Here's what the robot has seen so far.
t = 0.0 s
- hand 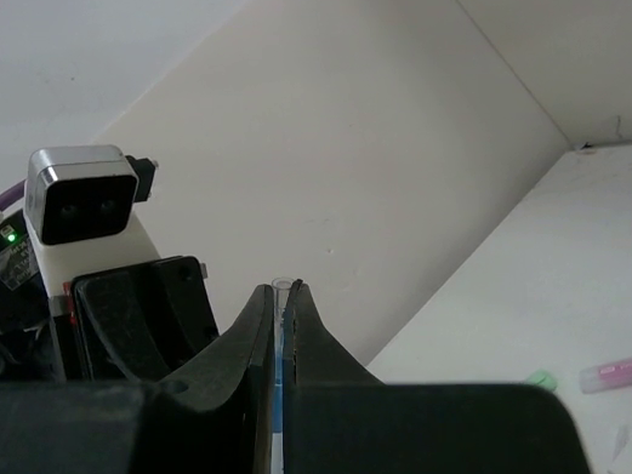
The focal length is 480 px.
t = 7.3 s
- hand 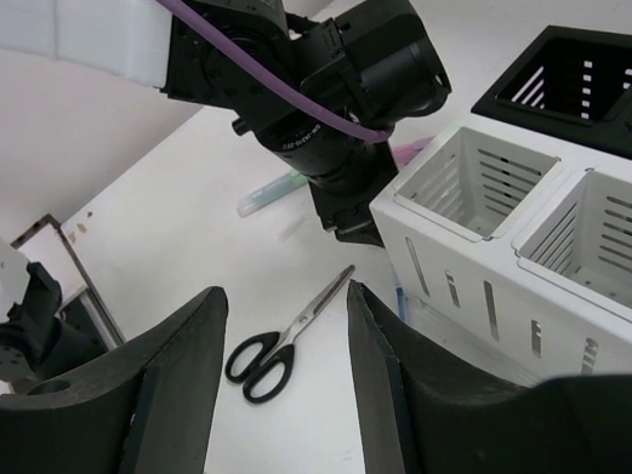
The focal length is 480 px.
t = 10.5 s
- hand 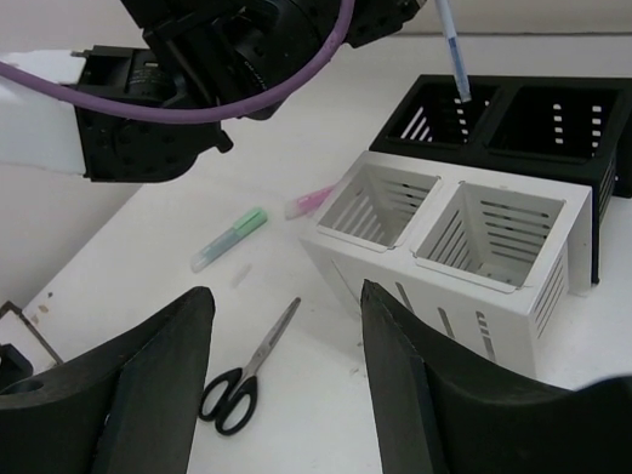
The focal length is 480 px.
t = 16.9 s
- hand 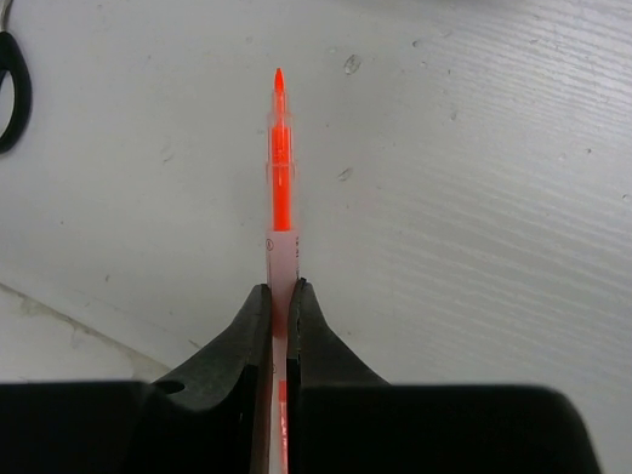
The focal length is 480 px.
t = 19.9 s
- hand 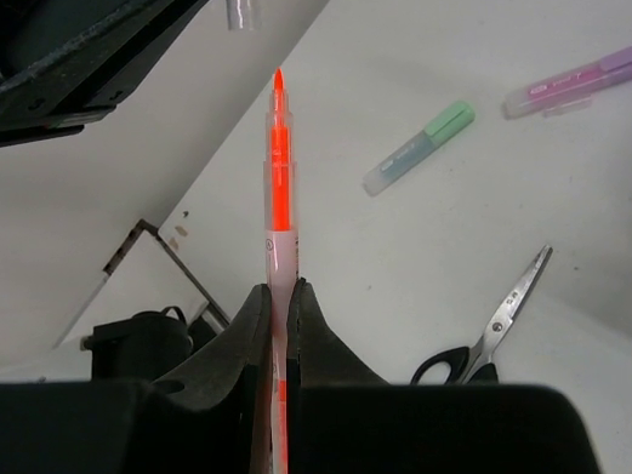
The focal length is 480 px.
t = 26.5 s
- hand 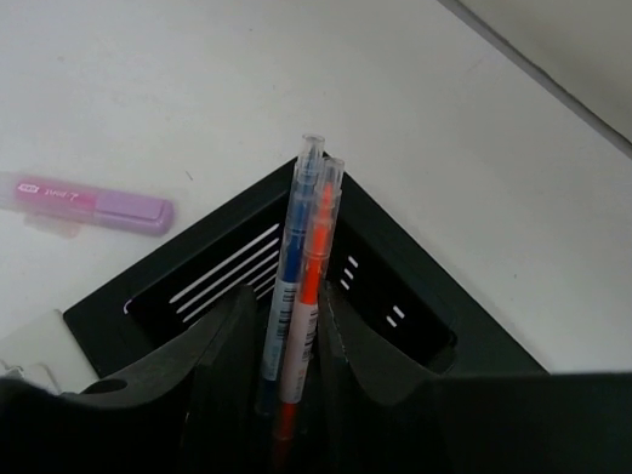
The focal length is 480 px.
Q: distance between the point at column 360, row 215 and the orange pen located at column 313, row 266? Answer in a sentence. The direct distance between the point at column 360, row 215 and the orange pen located at column 313, row 266 works out to 2.5 centimeters.
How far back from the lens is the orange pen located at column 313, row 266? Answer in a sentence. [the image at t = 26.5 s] The distance from the camera to the orange pen located at column 313, row 266 comes out to 17.1 centimeters.
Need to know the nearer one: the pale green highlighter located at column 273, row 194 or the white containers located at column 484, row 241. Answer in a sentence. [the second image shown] Measured from the camera, the closer of the pale green highlighter located at column 273, row 194 and the white containers located at column 484, row 241 is the white containers.
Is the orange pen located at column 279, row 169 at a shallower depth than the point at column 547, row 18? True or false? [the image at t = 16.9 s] true
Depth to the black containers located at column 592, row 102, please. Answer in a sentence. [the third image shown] The distance between the lens and the black containers located at column 592, row 102 is 37.7 centimeters.
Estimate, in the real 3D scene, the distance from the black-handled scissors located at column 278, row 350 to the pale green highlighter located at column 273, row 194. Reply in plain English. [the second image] Straight-line distance, the black-handled scissors located at column 278, row 350 to the pale green highlighter located at column 273, row 194: 20.0 centimeters.
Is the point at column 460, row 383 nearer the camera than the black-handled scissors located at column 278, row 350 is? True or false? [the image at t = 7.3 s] true
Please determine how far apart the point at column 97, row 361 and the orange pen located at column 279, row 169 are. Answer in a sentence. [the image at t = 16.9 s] Measured in 3D, the distance from the point at column 97, row 361 to the orange pen located at column 279, row 169 is 16.1 centimeters.
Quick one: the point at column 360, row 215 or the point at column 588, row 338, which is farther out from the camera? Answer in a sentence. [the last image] Given the point at column 588, row 338 and the point at column 360, row 215, the farther one from the lens is the point at column 588, row 338.
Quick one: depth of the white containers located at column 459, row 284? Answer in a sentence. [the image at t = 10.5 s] The distance from the camera to the white containers located at column 459, row 284 is 30.8 centimeters.
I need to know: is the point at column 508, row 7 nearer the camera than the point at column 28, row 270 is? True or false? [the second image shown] false
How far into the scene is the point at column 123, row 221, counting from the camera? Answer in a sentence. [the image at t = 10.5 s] The depth of the point at column 123, row 221 is 77.5 centimeters.
